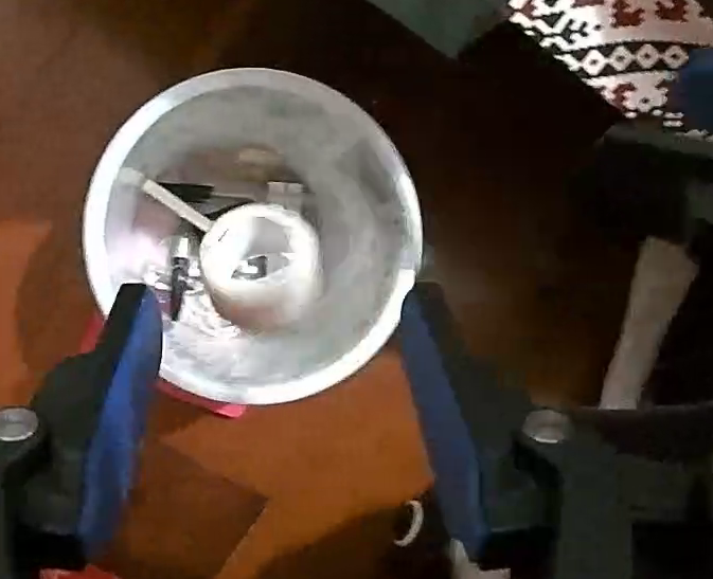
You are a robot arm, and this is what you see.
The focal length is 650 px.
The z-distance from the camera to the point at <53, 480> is 2.8 inches.
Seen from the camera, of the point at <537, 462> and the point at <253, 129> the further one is the point at <253, 129>.
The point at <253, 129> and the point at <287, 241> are 3.9 inches apart.
